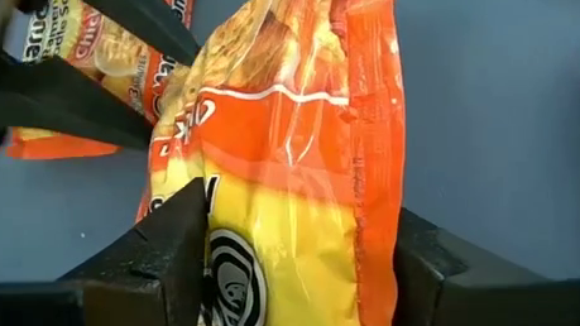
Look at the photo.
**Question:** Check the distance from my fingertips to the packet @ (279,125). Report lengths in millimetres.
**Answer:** ~29 millimetres.

